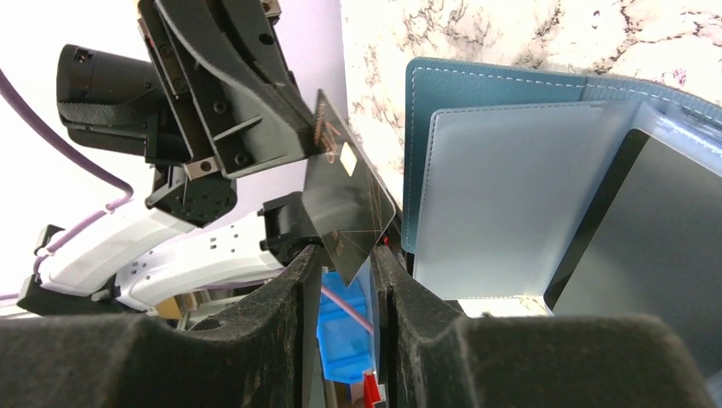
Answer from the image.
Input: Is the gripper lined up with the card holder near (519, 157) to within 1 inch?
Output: No.
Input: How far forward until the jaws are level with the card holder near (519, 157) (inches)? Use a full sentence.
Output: Projected onto the approach axis, the distance from the fingertips to the card holder near (519, 157) comes to 0.5 inches.
